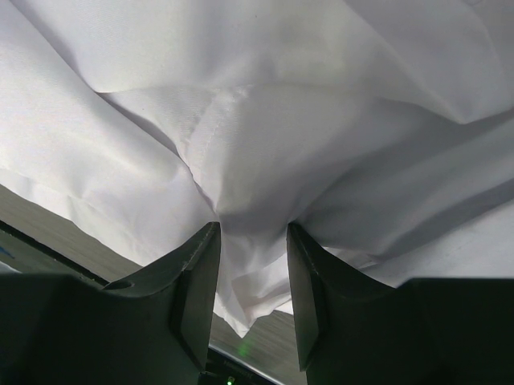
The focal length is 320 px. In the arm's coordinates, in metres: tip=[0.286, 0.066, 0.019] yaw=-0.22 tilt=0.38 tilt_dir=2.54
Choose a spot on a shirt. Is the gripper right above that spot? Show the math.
Shirt: pixel (281, 79)
Where the gripper would land: (252, 230)
Offset right in the picture ≈ 0.010 m
Offset up in the picture ≈ 0.074 m
Picture right, in the arm's axes = (cos(yaw), sin(yaw)) = (cos(-0.22), sin(-0.22)) = (0.976, -0.218)
Picture up, in the arm's axes = (-sin(yaw), cos(yaw)) = (0.218, 0.976)
Move = offset right × picture right + offset up × picture up = 0.010 × (0.976, -0.218) + 0.074 × (0.218, 0.976) = (0.026, 0.070) m
Goal = tip + move = (0.286, 0.066) + (0.026, 0.070) = (0.312, 0.136) m
Length of the move = √(0.026² + 0.070²) = 0.075 m
Lined up (within 0.02 m)? 0.075 ≥ 0.02, so no
